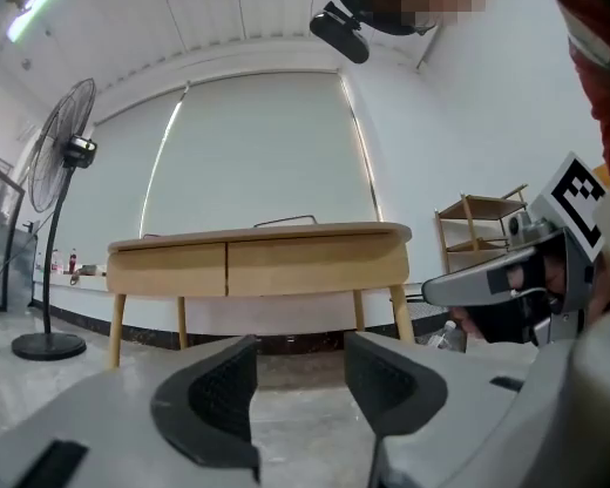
> Looking at this photo, what's the depth of point (326, 218)? Report lengths in inches. Leave out the unit.
46.5
> Compare the depth of point (452, 141) and point (191, 337). Which is farther?
point (452, 141)
> Looking at this photo, what's the depth of point (343, 185)? Report lengths in inches. Leave out the unit.
49.0
> whats closer to the camera point (445, 228) or point (269, 115)
point (445, 228)
> Give me the direct distance from point (191, 337) to point (368, 219). Report lengths in inches. Leave out the unit.
51.9
> What's the range from the camera to point (368, 219)? Report lengths in inches. Leave out the unit.
47.2
> Using depth, how far is point (343, 185) from point (452, 141)? Report lengths in inches. Leave out the unit.
46.0
